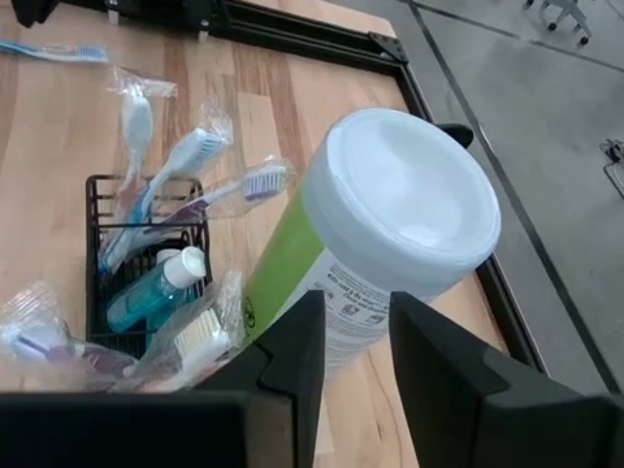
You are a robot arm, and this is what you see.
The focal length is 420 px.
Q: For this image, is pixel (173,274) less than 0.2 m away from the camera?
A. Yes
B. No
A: B
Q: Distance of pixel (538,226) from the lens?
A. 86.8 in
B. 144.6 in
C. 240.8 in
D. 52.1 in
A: A
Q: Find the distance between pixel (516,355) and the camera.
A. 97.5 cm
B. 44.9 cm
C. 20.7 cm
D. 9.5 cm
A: B
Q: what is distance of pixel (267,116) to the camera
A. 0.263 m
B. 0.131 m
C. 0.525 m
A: C
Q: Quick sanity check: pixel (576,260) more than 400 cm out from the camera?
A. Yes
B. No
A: B
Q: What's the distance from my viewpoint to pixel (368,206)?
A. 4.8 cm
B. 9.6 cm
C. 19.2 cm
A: C
